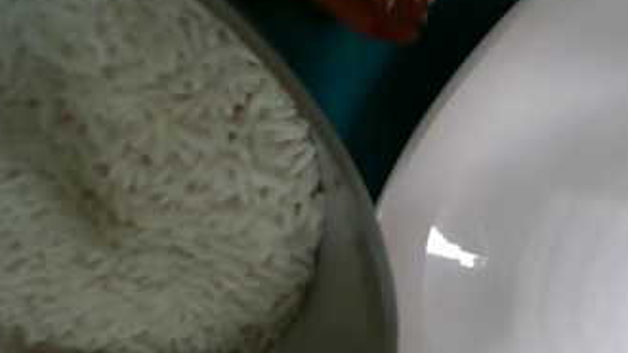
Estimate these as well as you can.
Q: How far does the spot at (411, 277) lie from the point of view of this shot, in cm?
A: 12.1cm.
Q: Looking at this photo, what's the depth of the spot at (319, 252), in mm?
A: 113mm.
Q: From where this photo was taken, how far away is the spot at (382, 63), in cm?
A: 10.8cm.
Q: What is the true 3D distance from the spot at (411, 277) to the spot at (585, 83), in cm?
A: 4.8cm.
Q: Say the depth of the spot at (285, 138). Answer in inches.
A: 4.1in.
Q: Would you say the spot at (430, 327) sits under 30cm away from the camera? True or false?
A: True.
